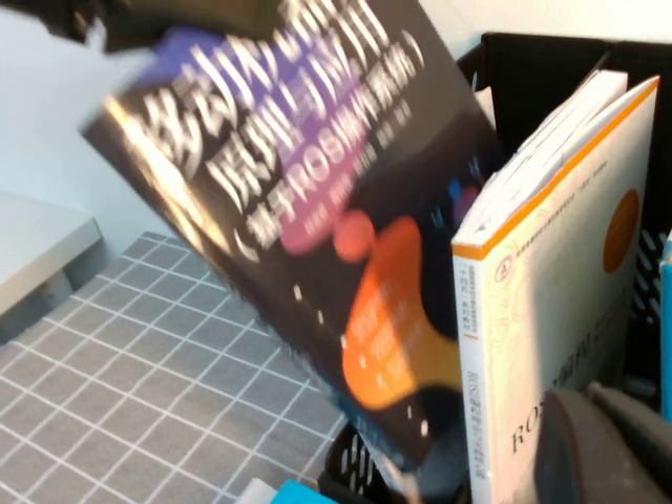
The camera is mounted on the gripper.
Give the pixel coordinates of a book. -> (316, 189)
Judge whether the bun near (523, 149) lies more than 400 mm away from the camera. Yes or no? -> I can't spot any bun.
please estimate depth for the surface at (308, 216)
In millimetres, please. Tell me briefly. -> Depth: 280 mm.
